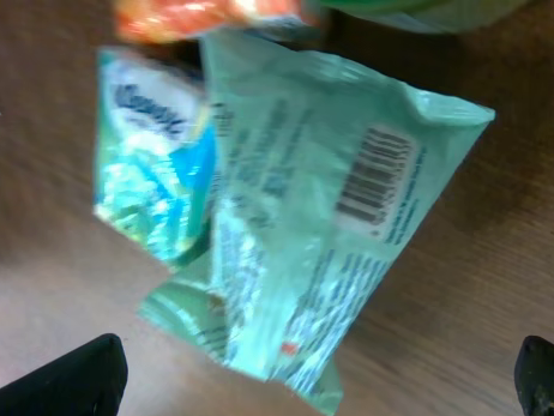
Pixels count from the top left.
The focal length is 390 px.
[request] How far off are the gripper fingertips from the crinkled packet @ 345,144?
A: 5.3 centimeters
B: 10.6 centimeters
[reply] A
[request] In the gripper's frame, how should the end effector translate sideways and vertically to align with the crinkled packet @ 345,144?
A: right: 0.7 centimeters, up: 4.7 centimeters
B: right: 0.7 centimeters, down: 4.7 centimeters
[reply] A
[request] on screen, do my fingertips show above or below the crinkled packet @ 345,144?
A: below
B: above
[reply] A
